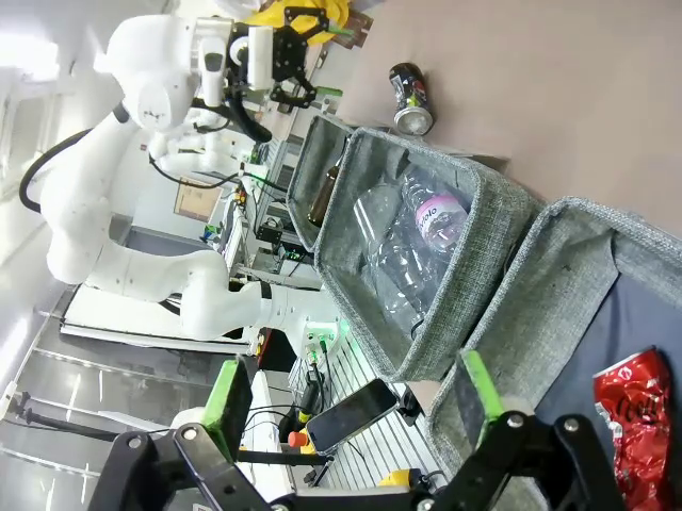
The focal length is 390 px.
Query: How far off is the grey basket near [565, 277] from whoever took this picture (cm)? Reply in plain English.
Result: From where the picture was taken, the grey basket near [565, 277] is about 27.3 cm away.
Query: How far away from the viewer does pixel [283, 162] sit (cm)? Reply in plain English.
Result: The camera sees pixel [283, 162] at a depth of 219.3 cm.
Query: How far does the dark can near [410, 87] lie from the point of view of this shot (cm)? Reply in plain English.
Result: Relative to the camera, the dark can near [410, 87] sits at a depth of 54.4 cm.
